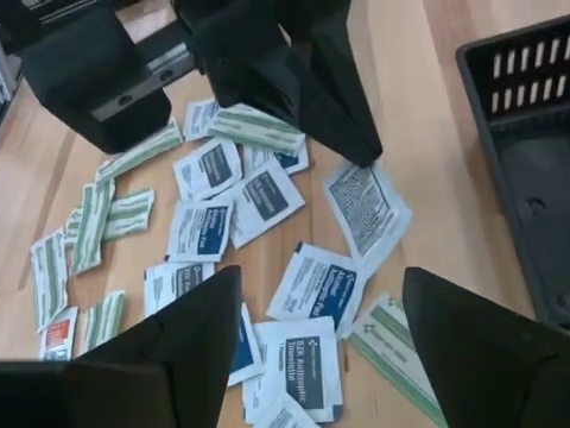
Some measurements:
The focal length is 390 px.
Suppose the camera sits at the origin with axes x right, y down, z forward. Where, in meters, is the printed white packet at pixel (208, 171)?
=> [-0.061, -0.034, 0.305]
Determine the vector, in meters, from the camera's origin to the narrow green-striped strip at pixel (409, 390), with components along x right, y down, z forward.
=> [0.061, 0.086, 0.189]
